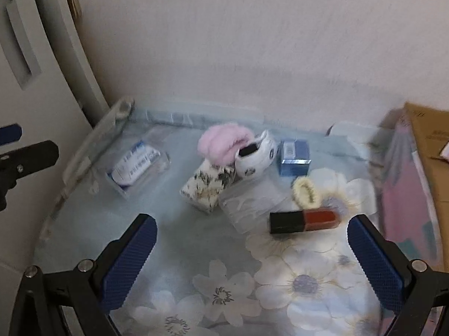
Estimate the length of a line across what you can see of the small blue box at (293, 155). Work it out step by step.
True span: about 4.8 cm
Edge pixels: (293, 140), (293, 177)
Span in pixels = 177 - 140 = 37 px
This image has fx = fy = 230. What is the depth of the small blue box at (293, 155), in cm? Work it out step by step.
Depth = focal length * true span / span in pixels = 230 * 4.8 / 37 = 29.8 cm
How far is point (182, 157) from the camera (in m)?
0.323
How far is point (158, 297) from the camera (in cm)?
20.0
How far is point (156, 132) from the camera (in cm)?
35.7
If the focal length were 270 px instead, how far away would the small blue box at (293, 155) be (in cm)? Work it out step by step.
Depth = focal length * true span / span in pixels = 270 * 4.8 / 37 = 35.0 cm
